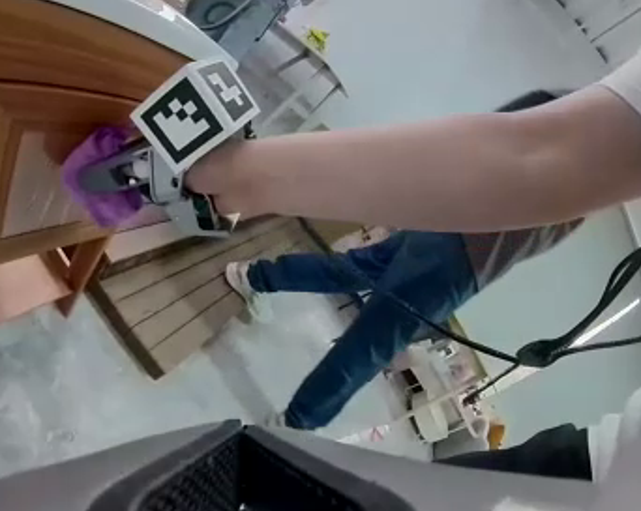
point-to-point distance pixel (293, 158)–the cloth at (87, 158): 22.9 cm
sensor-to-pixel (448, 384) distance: 250.1 cm
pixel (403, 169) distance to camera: 21.7 cm
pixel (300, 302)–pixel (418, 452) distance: 176.7 cm
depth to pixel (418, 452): 220.5 cm
